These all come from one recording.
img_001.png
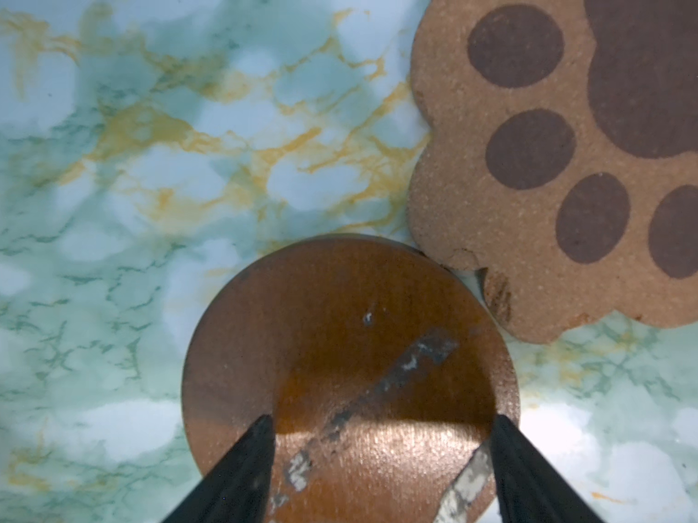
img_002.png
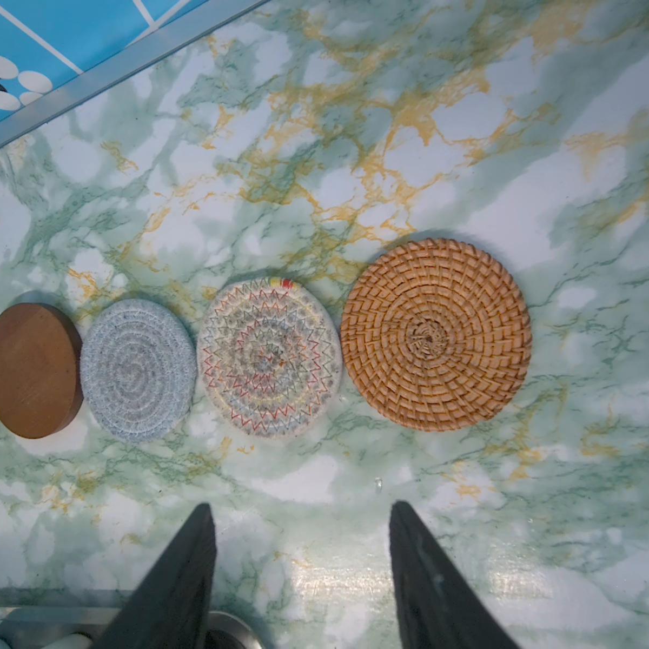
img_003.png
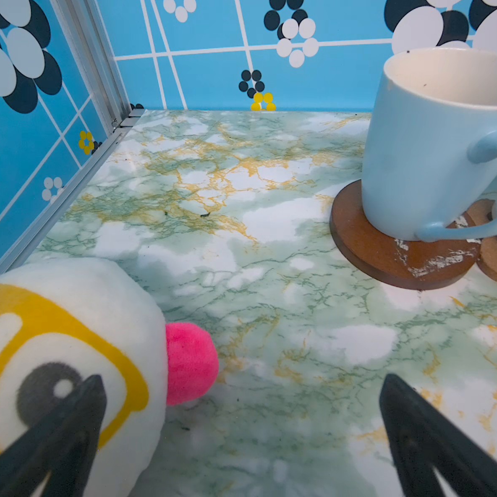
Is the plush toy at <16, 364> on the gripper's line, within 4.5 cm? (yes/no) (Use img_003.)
no
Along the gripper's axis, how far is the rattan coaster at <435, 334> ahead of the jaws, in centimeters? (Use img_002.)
approximately 12.3 cm
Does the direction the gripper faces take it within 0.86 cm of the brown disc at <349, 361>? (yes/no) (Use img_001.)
no
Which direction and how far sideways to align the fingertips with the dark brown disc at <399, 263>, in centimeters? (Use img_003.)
right: 12.2 cm
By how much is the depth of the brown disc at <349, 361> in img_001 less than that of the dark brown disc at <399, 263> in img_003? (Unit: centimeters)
11.5 cm
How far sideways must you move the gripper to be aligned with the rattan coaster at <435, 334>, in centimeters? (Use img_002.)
right: 8.2 cm
